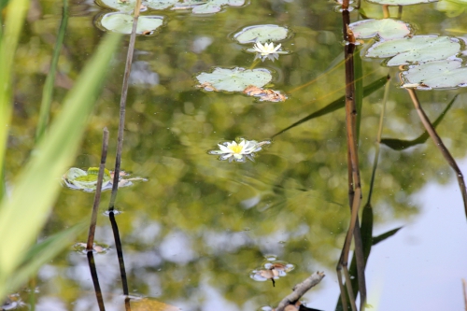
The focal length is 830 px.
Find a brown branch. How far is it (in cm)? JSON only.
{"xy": [98, 190], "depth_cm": 131.7}
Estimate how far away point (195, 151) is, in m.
1.603
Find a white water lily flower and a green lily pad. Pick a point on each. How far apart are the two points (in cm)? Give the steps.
White water lily flower: at (238, 149), depth ≈ 158.0 cm
Green lily pad: at (415, 49), depth ≈ 189.1 cm
Offset in the image plane ≈ 46.5 cm
Depth offset = 189.1 − 158.0 = 31.1 cm
Total distance = √(offset in the image plane² + depth offset²) = √(46.5² + 31.1²) = 55.9 cm
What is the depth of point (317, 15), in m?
2.132
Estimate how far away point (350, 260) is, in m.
1.347
